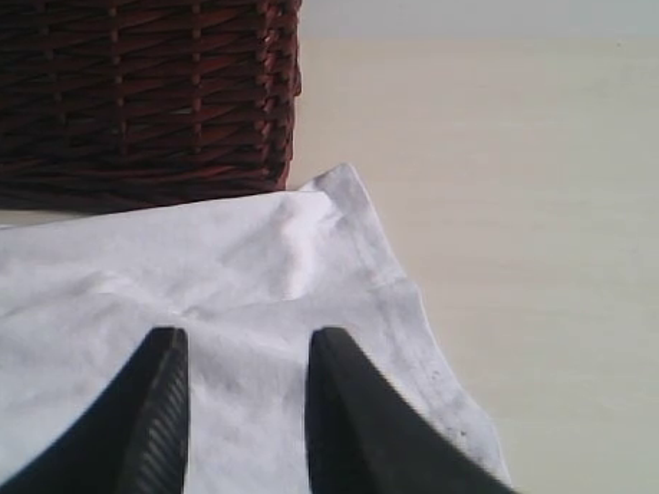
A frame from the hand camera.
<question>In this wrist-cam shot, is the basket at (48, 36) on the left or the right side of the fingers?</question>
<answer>left</answer>
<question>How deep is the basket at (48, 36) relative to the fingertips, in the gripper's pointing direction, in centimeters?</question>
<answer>29.0</answer>
